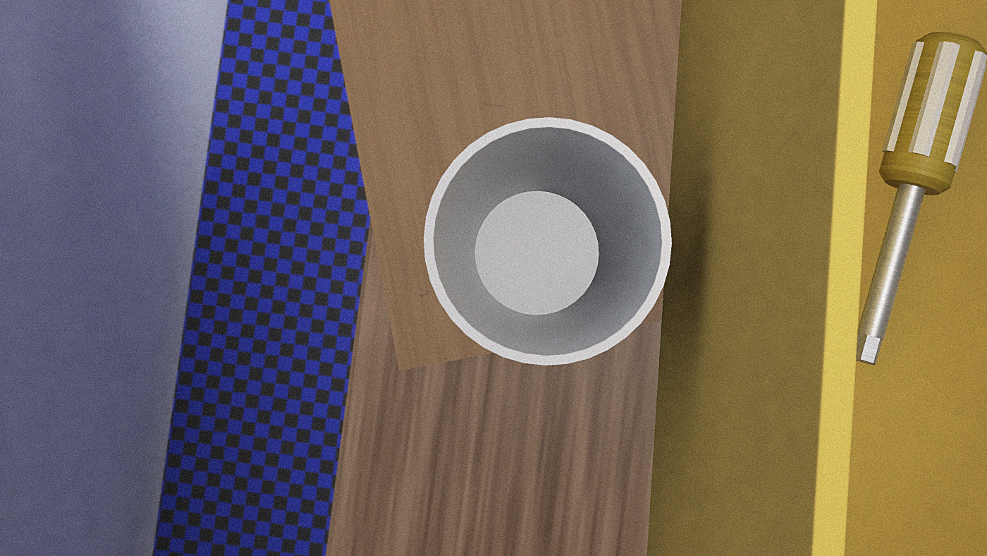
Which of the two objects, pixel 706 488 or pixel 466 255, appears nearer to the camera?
pixel 706 488

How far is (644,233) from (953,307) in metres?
0.148

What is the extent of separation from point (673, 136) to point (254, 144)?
0.849m

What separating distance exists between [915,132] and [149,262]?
80.9cm

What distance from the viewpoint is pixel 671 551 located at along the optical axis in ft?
1.279

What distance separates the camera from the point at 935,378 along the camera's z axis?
444 millimetres

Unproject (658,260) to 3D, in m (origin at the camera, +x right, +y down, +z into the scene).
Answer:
(0.052, -0.006, 0.359)

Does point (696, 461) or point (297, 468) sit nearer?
point (696, 461)

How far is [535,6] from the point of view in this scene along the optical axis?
45.0 centimetres

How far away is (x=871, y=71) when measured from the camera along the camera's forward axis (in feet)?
0.750

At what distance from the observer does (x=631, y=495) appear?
1.465 ft

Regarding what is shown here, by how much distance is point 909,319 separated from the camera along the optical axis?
0.444 metres

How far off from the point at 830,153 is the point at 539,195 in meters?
0.218

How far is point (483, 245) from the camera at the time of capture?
0.444 metres

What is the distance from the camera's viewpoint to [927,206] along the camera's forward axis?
44.5cm

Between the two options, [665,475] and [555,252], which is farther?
[555,252]

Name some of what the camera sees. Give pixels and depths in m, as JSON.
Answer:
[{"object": "cup", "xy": [547, 241], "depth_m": 0.444}]

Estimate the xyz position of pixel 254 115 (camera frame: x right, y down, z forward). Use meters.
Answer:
(-0.256, -0.174, 1.227)
